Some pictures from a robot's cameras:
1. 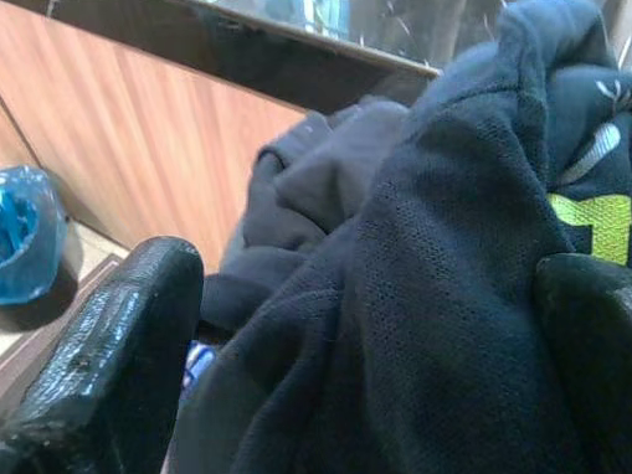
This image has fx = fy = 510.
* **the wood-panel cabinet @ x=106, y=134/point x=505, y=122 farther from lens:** the wood-panel cabinet @ x=106, y=134
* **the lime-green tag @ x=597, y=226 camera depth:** 11.5 cm
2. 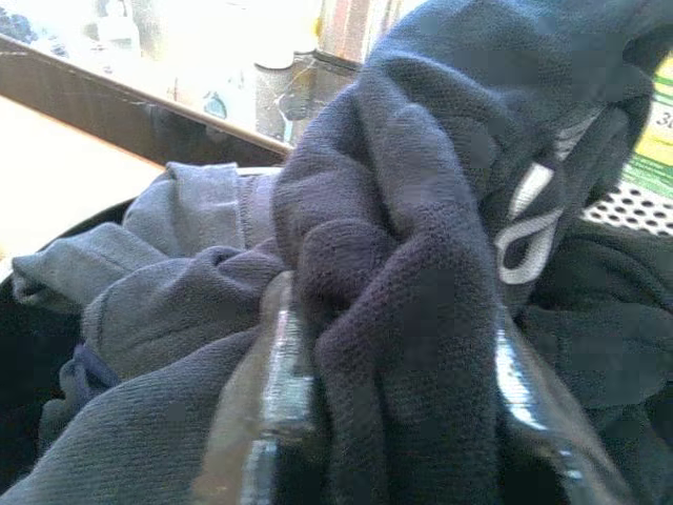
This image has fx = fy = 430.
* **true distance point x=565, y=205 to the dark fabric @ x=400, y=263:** 7.9 cm
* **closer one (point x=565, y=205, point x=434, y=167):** point x=434, y=167
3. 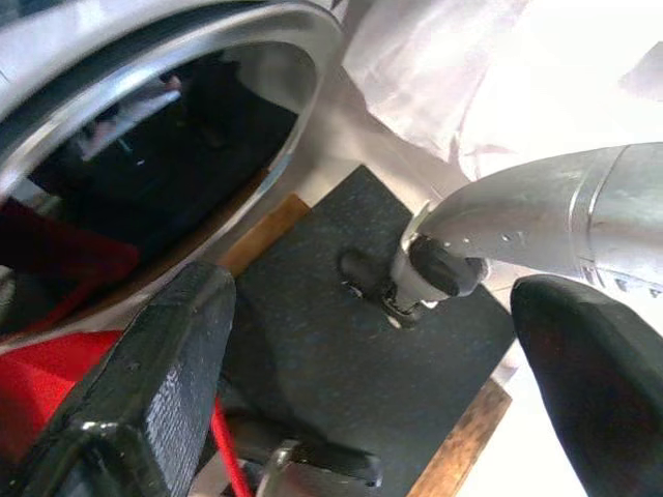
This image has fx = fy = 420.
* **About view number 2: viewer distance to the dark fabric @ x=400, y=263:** 6.1 cm
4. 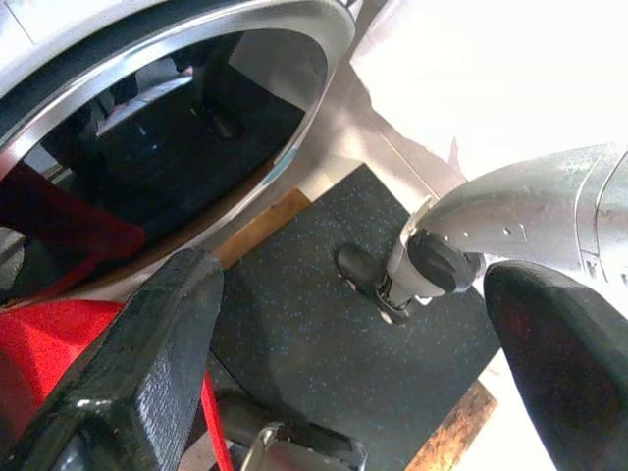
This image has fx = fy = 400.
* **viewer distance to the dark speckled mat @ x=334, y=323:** 73.9 cm
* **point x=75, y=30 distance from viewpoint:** 19.6 cm
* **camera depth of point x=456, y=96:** 43.2 cm
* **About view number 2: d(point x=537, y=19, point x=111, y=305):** 14.1 cm
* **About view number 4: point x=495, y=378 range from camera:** 87.0 cm
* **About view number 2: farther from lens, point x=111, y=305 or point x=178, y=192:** point x=178, y=192
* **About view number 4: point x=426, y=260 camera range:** 42.2 cm
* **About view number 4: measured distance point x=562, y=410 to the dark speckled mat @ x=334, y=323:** 68.1 cm
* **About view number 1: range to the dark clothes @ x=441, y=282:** 9.3 cm
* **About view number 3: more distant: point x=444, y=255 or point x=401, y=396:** point x=401, y=396
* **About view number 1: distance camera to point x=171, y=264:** 8.8 cm
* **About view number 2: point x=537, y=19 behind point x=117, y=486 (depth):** 2.5 cm
